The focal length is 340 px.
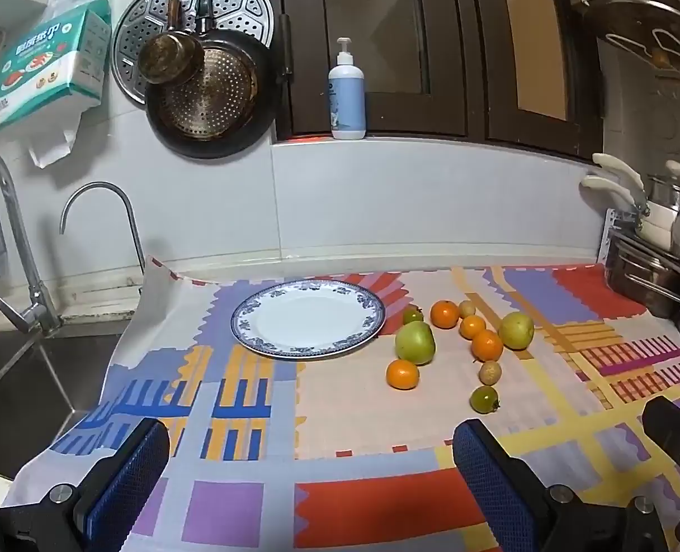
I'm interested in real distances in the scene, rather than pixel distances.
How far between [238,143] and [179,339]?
0.32 metres

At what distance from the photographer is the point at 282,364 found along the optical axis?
390 mm

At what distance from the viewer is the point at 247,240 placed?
591 mm

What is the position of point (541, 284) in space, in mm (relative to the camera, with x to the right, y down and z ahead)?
(393, 4, 588)

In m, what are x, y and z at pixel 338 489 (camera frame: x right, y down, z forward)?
(0.001, 0.167, 0.234)

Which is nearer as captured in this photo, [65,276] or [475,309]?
[475,309]

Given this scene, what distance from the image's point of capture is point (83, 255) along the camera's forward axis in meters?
0.56

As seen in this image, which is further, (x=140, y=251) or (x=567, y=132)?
(x=567, y=132)

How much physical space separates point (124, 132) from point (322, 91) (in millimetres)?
359

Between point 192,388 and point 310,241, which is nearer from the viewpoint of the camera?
point 192,388

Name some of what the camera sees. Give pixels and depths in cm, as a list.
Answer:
- fruits [486,346]: 37.3 cm
- empty plate [253,329]: 45.2 cm
- patterned cloth [371,503]: 22.1 cm

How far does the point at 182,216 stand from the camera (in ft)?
1.84

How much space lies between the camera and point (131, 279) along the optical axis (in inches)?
22.94

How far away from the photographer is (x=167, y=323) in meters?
0.49

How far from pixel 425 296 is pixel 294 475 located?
1.233 ft

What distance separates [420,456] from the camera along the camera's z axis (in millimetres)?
263

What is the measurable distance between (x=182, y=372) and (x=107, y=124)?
46.8 cm

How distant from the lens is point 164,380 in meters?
0.36
